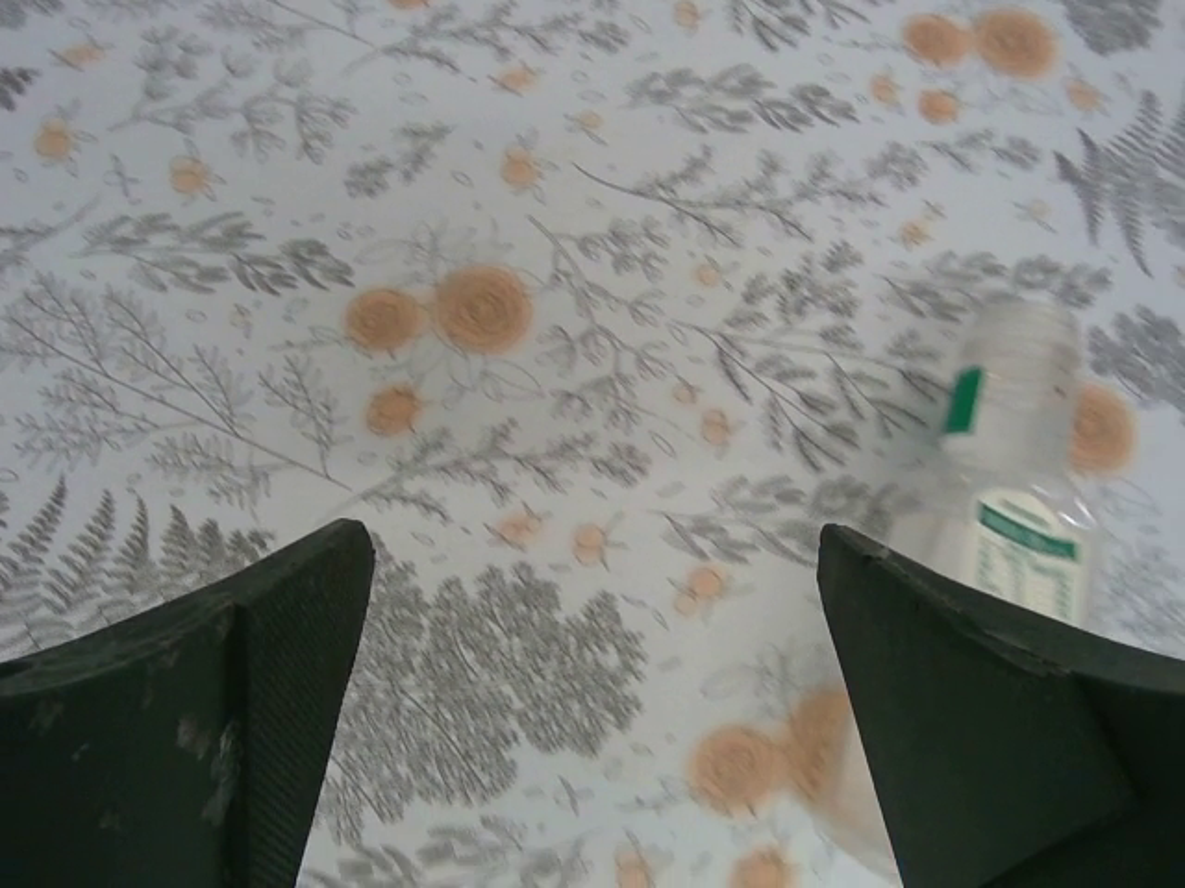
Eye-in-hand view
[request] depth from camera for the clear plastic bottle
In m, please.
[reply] Roughly 0.234 metres from the viewpoint.
